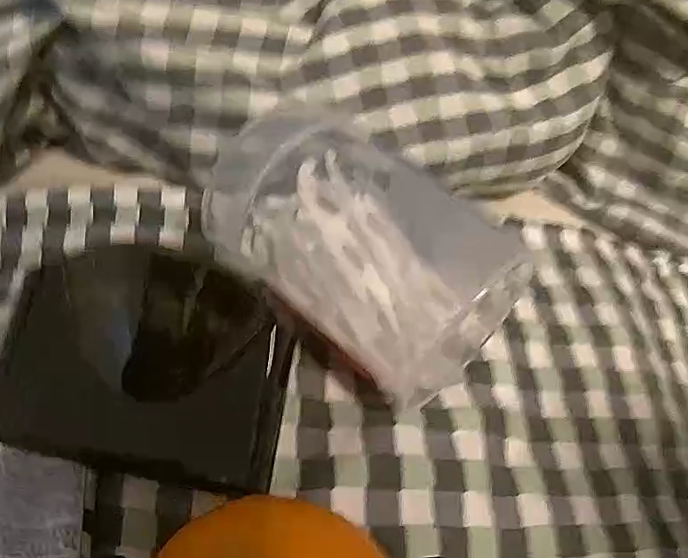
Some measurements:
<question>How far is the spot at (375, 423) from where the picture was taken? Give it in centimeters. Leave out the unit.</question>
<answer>15.4</answer>
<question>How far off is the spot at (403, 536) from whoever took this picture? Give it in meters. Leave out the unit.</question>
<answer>0.131</answer>
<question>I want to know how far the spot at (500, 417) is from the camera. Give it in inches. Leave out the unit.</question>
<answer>6.5</answer>
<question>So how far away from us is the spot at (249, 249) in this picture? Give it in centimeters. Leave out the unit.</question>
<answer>16.3</answer>
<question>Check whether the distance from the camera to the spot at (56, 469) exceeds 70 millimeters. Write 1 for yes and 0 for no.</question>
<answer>1</answer>
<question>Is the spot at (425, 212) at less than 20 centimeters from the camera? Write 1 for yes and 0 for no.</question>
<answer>1</answer>
